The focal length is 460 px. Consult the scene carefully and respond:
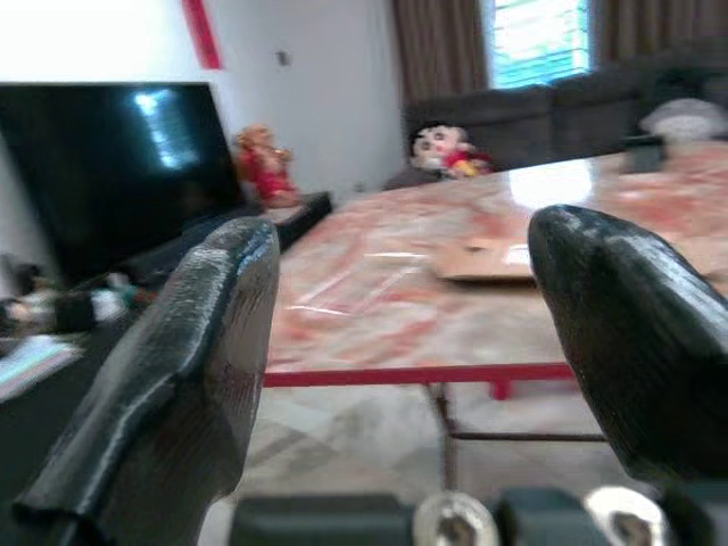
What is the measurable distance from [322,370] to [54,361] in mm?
859

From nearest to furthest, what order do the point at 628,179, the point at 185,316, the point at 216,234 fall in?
the point at 185,316, the point at 216,234, the point at 628,179

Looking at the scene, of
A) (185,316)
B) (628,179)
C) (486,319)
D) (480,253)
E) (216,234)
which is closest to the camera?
(185,316)

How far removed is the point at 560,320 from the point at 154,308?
0.072m

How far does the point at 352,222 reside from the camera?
39.23 inches

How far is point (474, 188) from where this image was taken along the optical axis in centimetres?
104.3

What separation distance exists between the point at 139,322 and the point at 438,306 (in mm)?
477

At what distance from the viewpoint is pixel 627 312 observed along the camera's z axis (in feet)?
0.213

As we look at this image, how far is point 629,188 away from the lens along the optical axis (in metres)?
0.814

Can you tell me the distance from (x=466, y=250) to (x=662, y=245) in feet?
1.969

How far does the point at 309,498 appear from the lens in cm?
5.3

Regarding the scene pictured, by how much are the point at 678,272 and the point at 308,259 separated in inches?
29.83

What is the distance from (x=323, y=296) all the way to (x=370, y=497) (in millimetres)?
572

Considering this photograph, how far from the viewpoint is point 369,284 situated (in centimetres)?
62.9

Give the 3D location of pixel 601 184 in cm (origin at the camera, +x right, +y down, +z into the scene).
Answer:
(45.3, -15.5, 85.9)

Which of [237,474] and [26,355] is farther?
[26,355]

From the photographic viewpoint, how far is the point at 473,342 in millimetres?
434

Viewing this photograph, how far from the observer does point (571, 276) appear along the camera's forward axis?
0.080m

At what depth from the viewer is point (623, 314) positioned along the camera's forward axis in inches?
2.59

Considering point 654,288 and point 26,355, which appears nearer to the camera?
point 654,288

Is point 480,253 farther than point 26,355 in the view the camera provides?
No

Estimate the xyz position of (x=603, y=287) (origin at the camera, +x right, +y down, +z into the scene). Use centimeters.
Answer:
(3.7, 0.3, 7.0)

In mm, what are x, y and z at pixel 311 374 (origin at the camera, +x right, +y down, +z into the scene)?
(-47, 103, 442)
